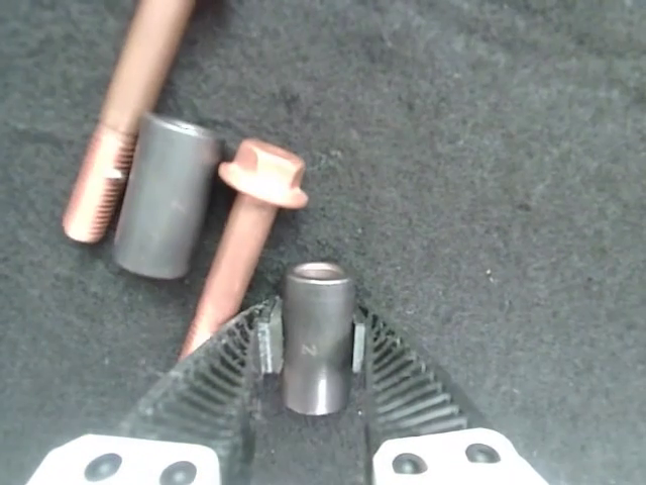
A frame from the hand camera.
Input: Is pixel (290, 438) or pixel (379, 453) the nearer one?
Output: Pixel (379, 453)
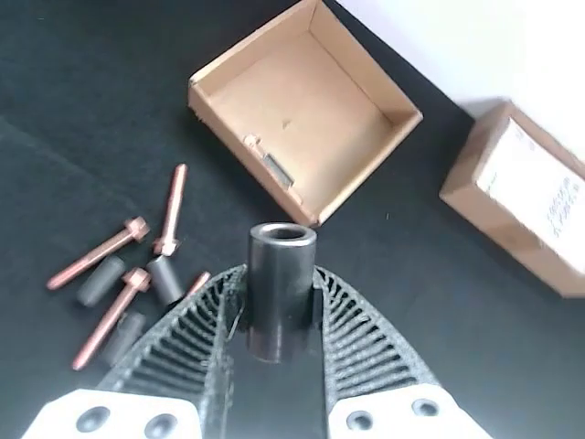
Input: Is pixel (187, 383) or pixel (480, 249) the nearer one?
Output: Pixel (187, 383)
